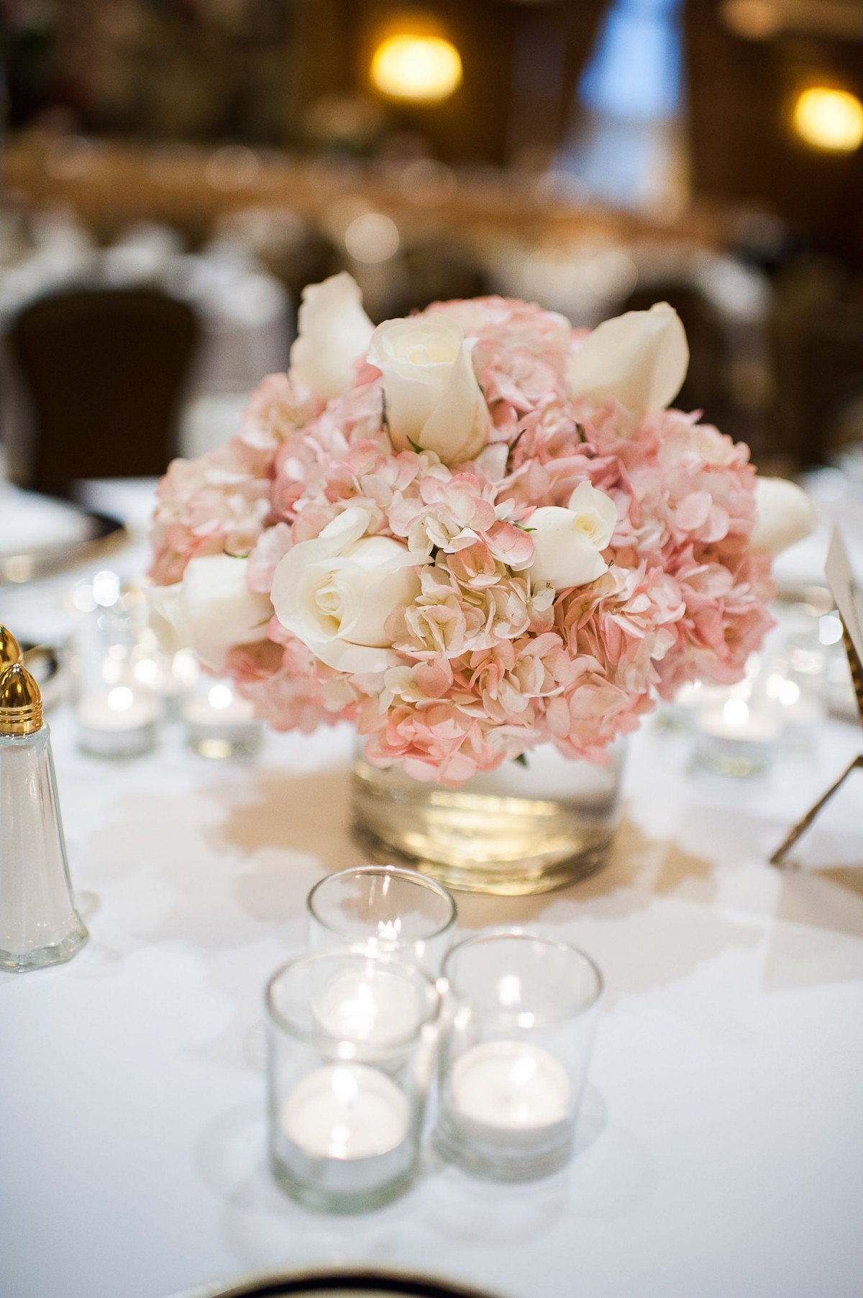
Okay, the glass votive holder rim at (339, 1039) versus the clear glass cylinder vase: which one's closer to the camera?
=> glass votive holder rim
Okay, the spot at (848, 965) versus the spot at (155, 669): which one's closer to the camera?
=> spot at (848, 965)
distance from camera to the white rose at (345, 592)? Report lengths in inches. Round it. Leave out the unit.
=> 25
At what distance from the camera does the spot at (86, 1050) appear? Report lengths in inches. Round it. Leave out the unit.
=> 25
Depth estimate for the spot at (475, 679), please. Report lengths in inches. Round it. Leave out the unit.
=> 26
